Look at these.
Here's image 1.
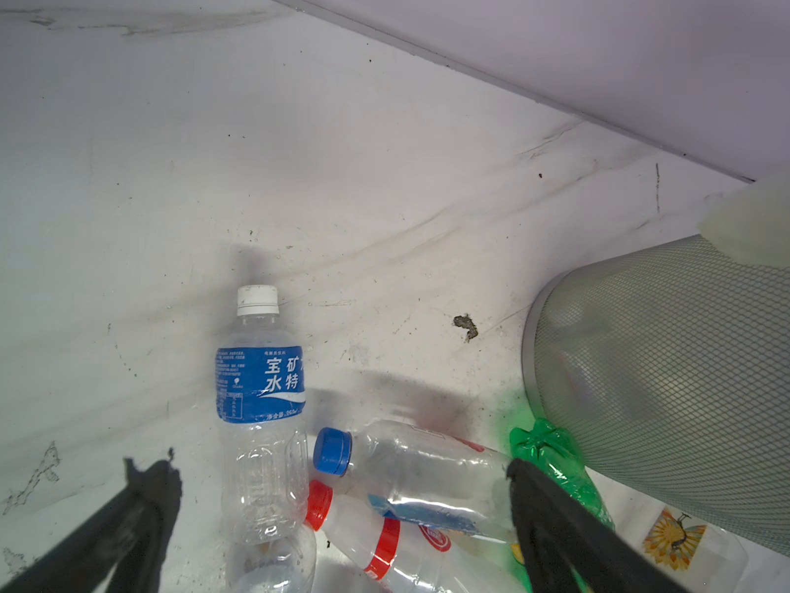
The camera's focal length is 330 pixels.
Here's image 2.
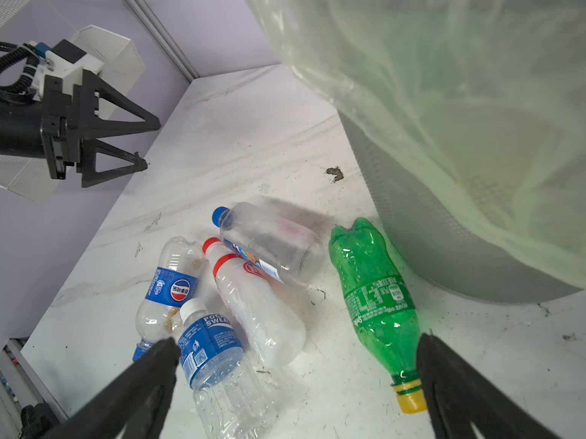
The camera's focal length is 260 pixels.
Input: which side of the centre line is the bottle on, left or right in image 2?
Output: right
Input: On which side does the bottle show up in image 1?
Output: left
